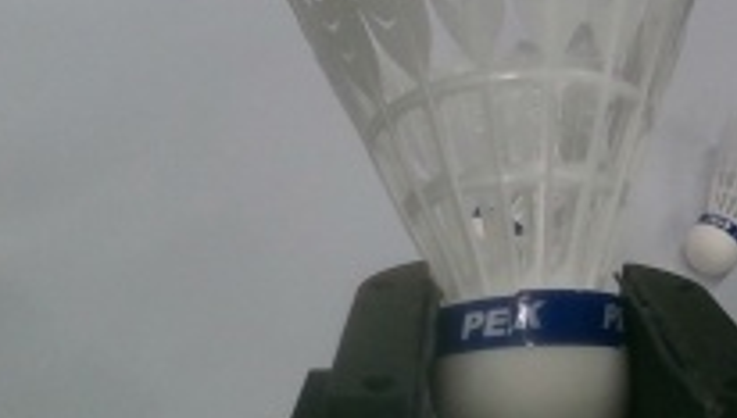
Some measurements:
The camera is separated from point <270, 244> by three hundred thirty-one millimetres.
Looking through the camera, point <713, 62> is about four hundred thirty-five millimetres away.
The distance between the lens and point <277, 330> is three hundred thirteen millimetres.
The nearer to the camera, of point <23, 323> and point <345, 151>, is point <23, 323>.
Measured point to point, point <713, 62> and point <270, 244> are two hundred seventy-nine millimetres apart.
